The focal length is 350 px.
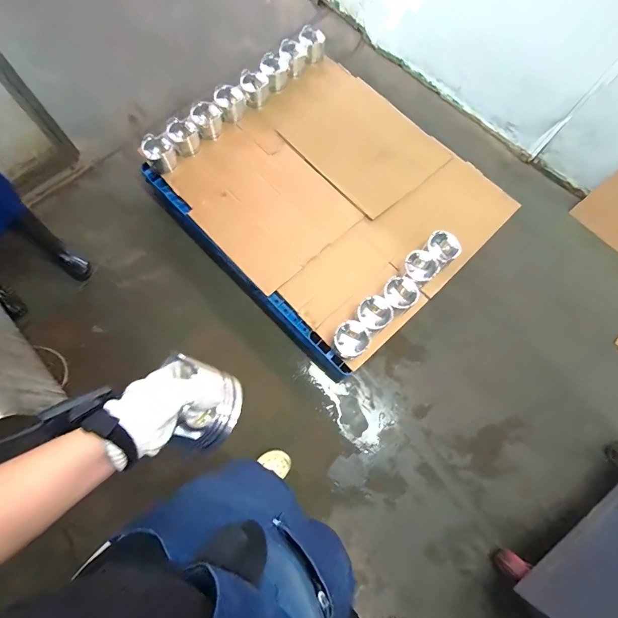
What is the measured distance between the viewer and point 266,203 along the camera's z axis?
1323mm

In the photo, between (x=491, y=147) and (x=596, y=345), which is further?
(x=491, y=147)

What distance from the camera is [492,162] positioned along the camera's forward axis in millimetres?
1615

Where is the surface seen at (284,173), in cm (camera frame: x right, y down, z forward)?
(-9.5, -51.9, 135.2)

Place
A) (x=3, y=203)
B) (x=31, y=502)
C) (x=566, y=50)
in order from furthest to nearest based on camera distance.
(x=566, y=50), (x=3, y=203), (x=31, y=502)

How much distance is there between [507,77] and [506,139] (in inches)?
10.66

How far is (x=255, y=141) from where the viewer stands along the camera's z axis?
4.579 feet

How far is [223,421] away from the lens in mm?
478

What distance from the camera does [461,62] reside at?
173.2 cm

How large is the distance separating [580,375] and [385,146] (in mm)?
1086

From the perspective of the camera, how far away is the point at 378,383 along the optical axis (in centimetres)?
130.8

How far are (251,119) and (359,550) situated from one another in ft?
5.340

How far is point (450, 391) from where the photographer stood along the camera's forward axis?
1450mm

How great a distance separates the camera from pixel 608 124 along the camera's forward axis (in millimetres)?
1435

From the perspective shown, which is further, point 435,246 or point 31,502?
point 435,246

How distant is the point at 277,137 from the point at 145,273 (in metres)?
0.820

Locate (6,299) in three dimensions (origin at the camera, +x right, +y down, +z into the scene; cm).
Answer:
(-110.1, -3.4, 128.8)

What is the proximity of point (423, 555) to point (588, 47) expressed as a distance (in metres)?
1.972

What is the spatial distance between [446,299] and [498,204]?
0.407 metres

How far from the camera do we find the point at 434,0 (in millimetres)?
1678

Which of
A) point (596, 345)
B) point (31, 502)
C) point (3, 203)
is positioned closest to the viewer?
point (31, 502)

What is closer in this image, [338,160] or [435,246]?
[435,246]

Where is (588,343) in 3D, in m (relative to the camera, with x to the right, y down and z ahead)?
(0.968, 0.119, 1.223)
